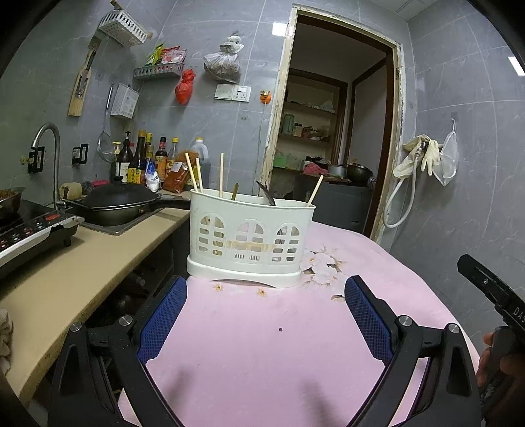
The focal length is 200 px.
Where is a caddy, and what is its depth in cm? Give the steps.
Pixel: (250, 237)
Edges: (190, 214), (306, 238)
Span in pixels = √((306 − 190)² + (238 − 214)²) = 118 px
Real span ≈ 17.4 cm
Distance from the camera = focal length × real span / span in pixels = 200 × 17.4 / 118 = 29.5 cm
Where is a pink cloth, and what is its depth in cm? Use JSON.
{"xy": [279, 344], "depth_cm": 18.6}
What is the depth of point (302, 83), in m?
1.931
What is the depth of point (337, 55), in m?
1.512
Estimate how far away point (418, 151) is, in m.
0.755
